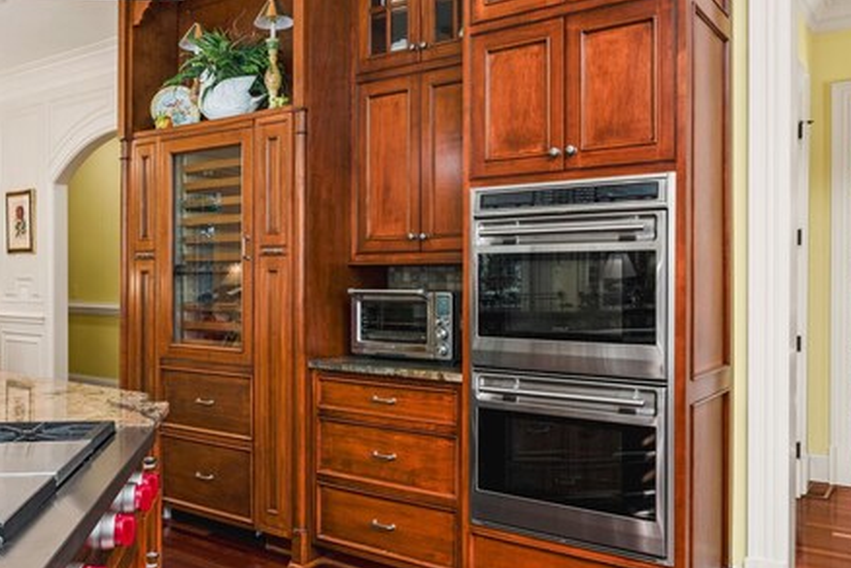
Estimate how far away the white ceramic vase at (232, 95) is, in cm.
361.7
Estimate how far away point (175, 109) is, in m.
3.828
